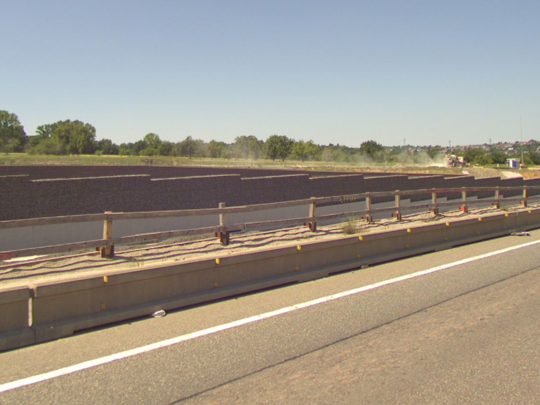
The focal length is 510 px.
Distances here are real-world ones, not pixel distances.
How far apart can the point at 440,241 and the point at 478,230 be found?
183 centimetres

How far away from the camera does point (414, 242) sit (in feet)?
31.8

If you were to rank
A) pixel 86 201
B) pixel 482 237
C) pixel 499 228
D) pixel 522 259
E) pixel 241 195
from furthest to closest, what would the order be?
pixel 241 195 > pixel 86 201 > pixel 499 228 > pixel 482 237 > pixel 522 259

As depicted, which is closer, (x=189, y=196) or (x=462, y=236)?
(x=462, y=236)

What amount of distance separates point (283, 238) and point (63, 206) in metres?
26.0

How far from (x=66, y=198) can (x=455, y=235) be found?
3102cm

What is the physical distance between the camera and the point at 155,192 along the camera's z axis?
4137 centimetres

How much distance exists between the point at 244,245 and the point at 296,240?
1.88 meters

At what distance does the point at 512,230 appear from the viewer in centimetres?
1274

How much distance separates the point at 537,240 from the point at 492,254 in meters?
2.53

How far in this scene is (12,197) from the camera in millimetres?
33008

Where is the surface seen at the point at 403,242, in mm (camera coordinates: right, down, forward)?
(2272, 643, 9381)

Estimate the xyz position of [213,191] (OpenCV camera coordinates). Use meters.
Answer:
(-5.12, -0.96, 45.79)

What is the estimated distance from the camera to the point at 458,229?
431 inches

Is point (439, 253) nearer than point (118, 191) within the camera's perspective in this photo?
Yes

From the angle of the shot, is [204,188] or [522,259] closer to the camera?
[522,259]

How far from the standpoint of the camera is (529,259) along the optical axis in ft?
28.9

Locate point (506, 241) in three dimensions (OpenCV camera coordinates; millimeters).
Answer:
(4723, 714, 11215)

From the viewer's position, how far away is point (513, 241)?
11.1m

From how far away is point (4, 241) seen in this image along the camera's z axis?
3255 centimetres

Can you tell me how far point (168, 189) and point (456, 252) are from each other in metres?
34.8

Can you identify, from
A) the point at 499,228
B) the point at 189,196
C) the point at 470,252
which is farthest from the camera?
the point at 189,196

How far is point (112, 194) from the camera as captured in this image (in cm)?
3847
